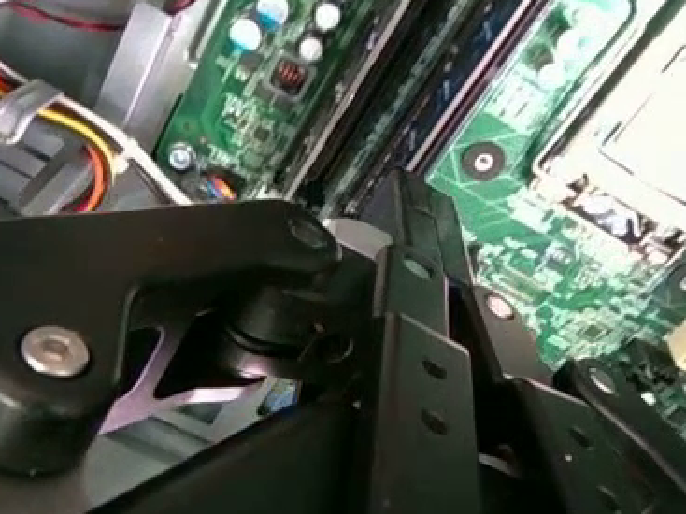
the spot at pixel (215, 197) depth (from camera): 21.6 centimetres
3D distance between the spot at pixel (25, 374) and the spot at pixel (215, 197): 15.1 centimetres
camera-to-spot at pixel (25, 374) distance: 6.8 centimetres
lens-to-spot at pixel (481, 329) distance: 11.9 centimetres
range the spot at pixel (481, 329) to the spot at pixel (554, 228): 10.9 centimetres
lens-to-spot at pixel (453, 124) distance: 19.8 centimetres
